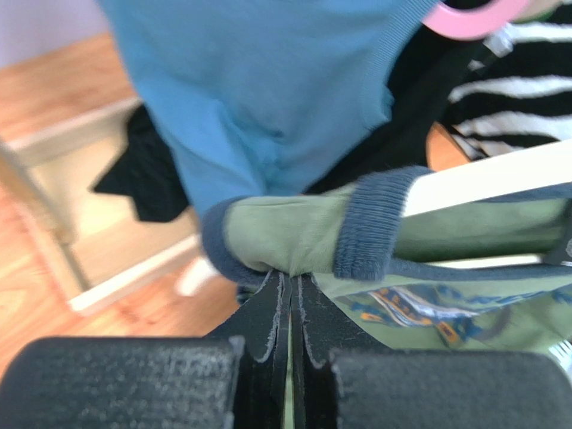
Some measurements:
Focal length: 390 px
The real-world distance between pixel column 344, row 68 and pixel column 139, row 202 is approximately 34.1 centimetres.
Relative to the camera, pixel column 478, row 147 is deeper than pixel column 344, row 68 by 36.1 centimetres.
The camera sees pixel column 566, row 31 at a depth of 54.5 centimetres.
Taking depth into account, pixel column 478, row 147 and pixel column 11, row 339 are 75.0 centimetres apart.
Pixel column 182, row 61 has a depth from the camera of 42.3 centimetres.
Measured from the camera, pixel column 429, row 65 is 30.0 centimetres away.
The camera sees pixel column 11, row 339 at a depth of 45.5 centimetres.
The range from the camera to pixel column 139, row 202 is 52.9 centimetres.
